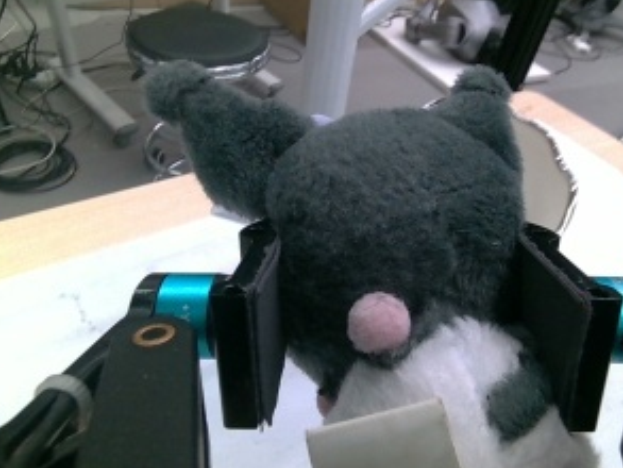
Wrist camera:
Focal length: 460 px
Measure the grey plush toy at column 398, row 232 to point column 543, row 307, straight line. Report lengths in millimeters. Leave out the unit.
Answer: 29
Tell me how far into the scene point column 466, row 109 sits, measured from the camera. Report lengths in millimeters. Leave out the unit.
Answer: 104
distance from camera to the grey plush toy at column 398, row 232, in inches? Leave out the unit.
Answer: 3.1
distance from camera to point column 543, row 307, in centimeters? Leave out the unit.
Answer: 7.8
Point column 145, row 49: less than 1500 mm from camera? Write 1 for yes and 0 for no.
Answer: 1
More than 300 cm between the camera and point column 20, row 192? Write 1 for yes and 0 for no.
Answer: 0
